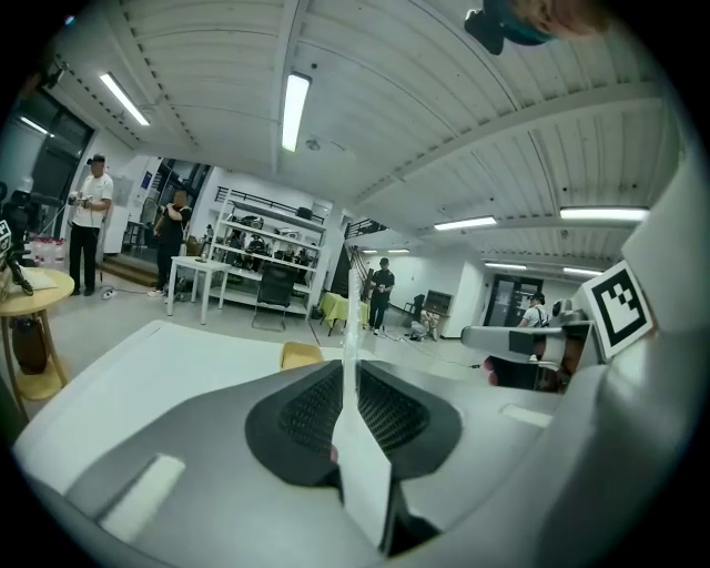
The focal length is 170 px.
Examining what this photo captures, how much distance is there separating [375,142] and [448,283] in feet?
13.849

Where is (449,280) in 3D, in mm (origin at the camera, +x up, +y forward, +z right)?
(32, 4601, 2919)

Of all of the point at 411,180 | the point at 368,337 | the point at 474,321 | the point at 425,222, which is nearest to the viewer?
the point at 411,180

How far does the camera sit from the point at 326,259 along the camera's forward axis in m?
3.538

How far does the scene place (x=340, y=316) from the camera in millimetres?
2758

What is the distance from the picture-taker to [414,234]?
458.3 cm

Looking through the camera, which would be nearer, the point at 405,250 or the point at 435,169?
the point at 435,169

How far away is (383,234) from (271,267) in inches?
184.97

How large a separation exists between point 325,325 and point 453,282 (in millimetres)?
3816

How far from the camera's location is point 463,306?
4.566 metres

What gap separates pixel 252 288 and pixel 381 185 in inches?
131.25

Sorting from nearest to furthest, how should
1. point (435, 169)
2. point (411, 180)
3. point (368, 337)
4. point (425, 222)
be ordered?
point (435, 169) → point (411, 180) → point (368, 337) → point (425, 222)

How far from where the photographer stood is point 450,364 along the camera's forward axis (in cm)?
280.4

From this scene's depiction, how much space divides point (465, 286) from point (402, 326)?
7.467 ft

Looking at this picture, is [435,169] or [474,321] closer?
[435,169]

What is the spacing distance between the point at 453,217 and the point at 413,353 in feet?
9.968

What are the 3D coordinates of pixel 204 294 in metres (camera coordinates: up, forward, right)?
(-0.166, 1.683, -1.830)

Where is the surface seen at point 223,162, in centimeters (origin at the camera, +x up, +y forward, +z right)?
(254.0, 259.7, -274.6)

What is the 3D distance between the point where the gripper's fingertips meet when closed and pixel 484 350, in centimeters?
13.0

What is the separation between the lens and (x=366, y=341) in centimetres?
305.5

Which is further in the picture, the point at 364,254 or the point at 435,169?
the point at 364,254

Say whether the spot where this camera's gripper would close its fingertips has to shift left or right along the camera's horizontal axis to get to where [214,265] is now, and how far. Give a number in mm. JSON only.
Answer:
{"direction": "left", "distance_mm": 1917}

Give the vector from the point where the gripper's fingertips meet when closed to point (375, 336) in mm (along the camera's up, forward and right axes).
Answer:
(-1132, 3340, 488)

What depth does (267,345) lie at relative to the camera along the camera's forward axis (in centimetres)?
54.2

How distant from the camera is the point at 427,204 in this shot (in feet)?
10.306

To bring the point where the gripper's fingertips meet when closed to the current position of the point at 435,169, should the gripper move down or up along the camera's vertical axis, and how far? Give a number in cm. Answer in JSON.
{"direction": "up", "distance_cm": 171.6}

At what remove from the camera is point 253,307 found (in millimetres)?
2926
